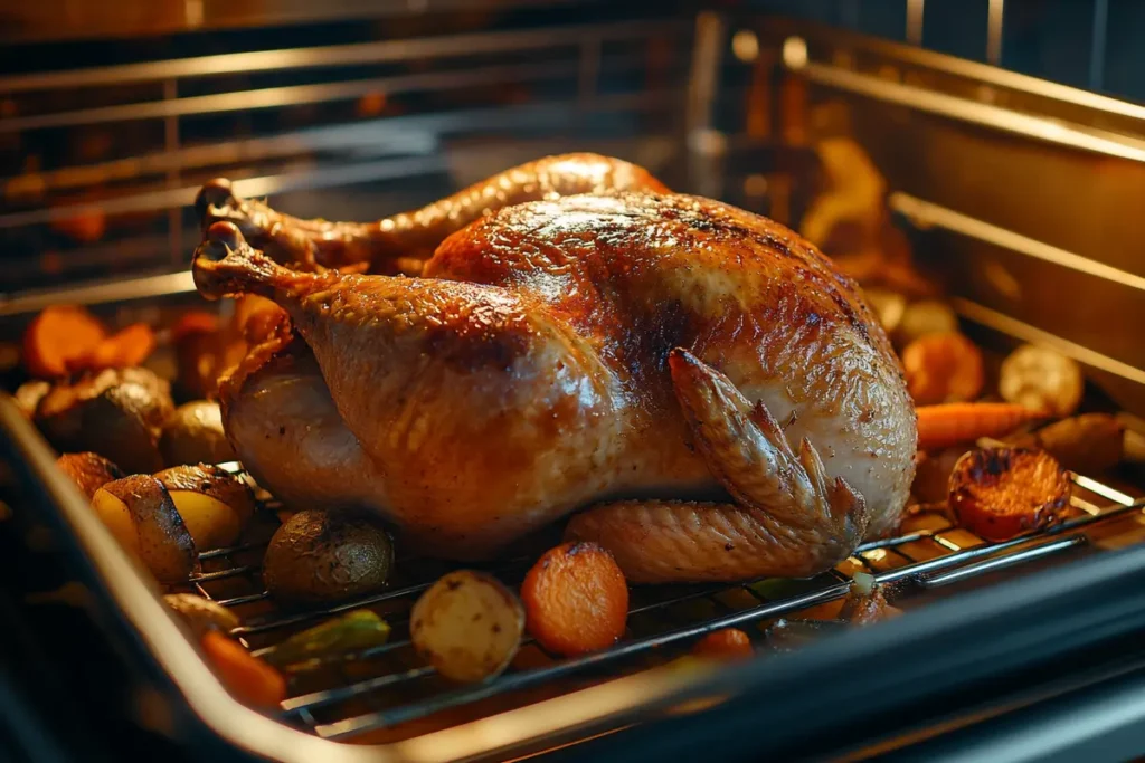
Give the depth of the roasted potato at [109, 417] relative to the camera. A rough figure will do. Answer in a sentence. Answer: The camera sees the roasted potato at [109, 417] at a depth of 0.89m.
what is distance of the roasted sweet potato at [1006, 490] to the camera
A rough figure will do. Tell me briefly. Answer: The roasted sweet potato at [1006, 490] sits 0.85m from the camera.
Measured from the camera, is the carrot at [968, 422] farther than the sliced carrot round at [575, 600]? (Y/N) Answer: Y.
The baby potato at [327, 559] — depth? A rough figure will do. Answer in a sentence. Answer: The camera is separated from the baby potato at [327, 559] by 0.77m.
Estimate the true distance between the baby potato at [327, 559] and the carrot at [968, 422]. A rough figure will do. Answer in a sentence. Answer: The distance of the baby potato at [327, 559] from the carrot at [968, 422] is about 0.33m.
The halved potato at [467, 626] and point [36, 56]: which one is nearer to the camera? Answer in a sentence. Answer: Of the halved potato at [467, 626] and point [36, 56], the shallower in depth is the halved potato at [467, 626].
